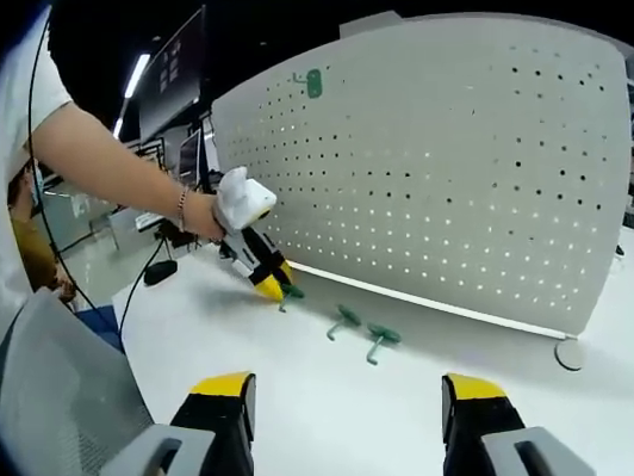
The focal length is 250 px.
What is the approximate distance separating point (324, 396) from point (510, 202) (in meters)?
0.28

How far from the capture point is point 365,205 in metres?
0.34

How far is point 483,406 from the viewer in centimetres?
6.2

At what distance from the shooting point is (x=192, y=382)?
0.24 m

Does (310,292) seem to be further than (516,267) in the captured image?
Yes

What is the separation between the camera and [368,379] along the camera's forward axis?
22.7cm

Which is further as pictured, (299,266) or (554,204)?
(299,266)

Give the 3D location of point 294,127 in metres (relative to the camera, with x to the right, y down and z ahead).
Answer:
(-0.037, -0.173, 0.366)

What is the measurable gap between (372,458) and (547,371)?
8.54 inches

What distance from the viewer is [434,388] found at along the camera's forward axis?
0.20 meters

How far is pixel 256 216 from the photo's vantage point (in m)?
0.34

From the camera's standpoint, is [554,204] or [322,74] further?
[322,74]

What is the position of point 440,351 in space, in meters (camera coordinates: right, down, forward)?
(0.139, 0.129, 0.242)

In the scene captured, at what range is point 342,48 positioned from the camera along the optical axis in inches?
10.41

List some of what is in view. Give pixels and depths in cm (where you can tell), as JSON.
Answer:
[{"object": "pegboard", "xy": [449, 168], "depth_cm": 24.4}, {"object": "grey mesh chair", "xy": [56, 395]}]

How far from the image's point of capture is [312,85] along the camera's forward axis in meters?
0.32

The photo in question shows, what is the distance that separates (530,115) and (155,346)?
0.56 m

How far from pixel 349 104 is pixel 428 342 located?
31.4 cm
